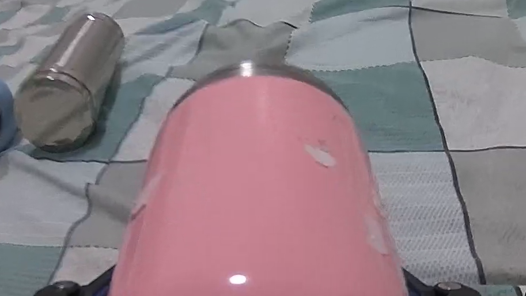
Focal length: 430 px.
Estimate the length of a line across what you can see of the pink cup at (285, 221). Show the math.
Real size ≈ 6.3 cm
Opposite edges: (126, 227), (384, 218)
Apparent size = √((384 − 126)² + (227 − 218)²) = 258 px
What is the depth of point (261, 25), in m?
0.39
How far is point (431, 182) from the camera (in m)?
0.19
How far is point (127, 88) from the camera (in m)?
0.34
